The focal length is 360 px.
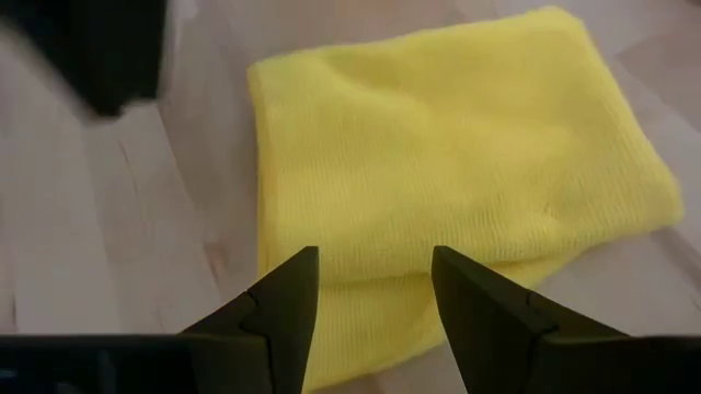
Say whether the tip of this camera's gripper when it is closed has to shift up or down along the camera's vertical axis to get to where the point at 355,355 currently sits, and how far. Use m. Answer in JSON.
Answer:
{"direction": "down", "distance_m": 0.043}

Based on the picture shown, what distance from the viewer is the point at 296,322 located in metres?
0.07

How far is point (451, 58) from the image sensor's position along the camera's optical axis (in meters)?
0.17

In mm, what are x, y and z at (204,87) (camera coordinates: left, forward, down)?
(88, 213, -68)

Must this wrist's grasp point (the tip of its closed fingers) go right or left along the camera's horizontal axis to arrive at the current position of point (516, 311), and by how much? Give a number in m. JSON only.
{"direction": "right", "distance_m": 0.021}

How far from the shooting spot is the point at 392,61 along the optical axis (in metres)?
0.17

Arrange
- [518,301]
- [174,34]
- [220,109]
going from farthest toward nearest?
[174,34]
[220,109]
[518,301]

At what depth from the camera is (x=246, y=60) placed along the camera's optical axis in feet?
0.71

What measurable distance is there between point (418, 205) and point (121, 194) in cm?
15.8

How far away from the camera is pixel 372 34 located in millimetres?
215

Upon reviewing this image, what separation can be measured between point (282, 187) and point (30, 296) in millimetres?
140

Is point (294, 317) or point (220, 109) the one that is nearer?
point (294, 317)

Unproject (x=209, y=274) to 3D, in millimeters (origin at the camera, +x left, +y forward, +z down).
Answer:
(66, 167, 36)

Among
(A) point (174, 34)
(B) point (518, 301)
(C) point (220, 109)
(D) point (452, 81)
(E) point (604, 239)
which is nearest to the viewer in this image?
(B) point (518, 301)

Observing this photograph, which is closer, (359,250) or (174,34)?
(359,250)

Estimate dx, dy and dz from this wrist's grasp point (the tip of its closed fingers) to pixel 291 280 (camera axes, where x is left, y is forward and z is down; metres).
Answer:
(0.023, -0.030, 0.000)

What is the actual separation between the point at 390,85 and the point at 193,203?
116 mm

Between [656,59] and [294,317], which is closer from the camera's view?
[294,317]

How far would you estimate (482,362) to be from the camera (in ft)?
0.25

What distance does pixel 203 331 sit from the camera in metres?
0.06

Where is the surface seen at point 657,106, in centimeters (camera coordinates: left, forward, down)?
(-15.5, 17.6, -4.6)

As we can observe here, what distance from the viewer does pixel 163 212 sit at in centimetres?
18.2

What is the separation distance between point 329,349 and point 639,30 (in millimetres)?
235

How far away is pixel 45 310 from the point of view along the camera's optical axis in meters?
0.17

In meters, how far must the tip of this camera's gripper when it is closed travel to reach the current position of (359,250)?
0.03

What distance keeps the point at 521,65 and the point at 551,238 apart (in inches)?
3.24

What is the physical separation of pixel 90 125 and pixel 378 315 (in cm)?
20.3
